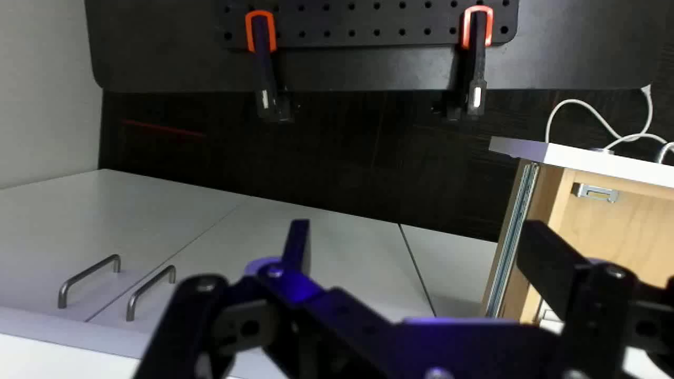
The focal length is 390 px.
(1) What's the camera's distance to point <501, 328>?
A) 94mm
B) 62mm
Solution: A
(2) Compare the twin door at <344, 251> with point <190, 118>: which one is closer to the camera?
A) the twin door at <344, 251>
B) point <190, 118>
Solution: A
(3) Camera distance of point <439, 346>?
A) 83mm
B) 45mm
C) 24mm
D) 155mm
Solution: A
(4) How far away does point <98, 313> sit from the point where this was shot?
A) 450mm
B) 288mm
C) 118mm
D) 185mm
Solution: A
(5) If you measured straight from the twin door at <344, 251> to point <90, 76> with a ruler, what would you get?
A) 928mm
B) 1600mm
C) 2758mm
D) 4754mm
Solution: A
